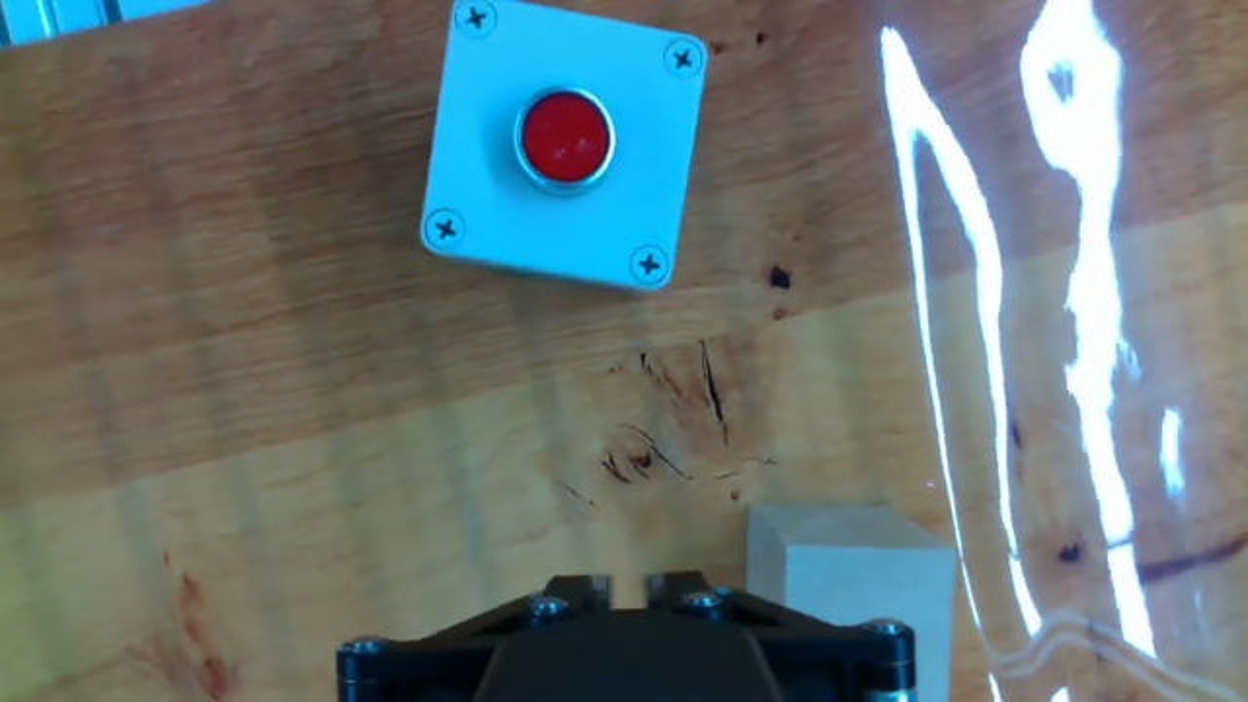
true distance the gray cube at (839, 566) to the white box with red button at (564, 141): 16.5 cm
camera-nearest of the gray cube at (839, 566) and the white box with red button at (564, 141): the white box with red button
